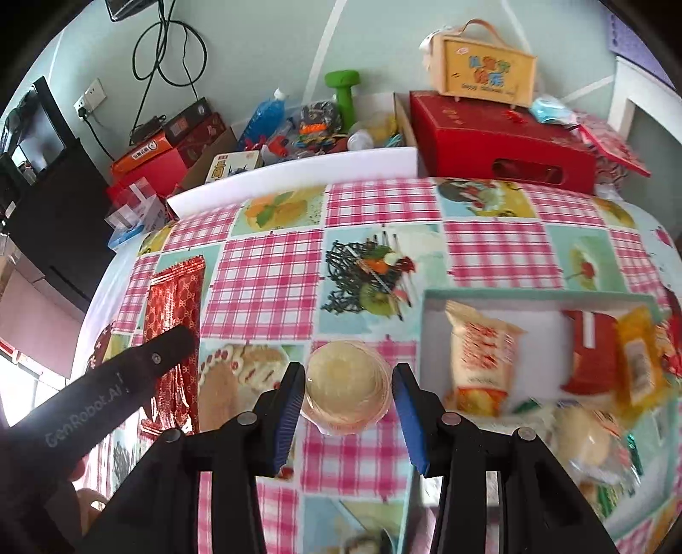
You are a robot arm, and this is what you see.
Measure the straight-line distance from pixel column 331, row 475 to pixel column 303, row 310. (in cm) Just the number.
14.1

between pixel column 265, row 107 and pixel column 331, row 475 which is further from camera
pixel column 265, row 107

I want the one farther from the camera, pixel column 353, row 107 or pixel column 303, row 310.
pixel column 353, row 107

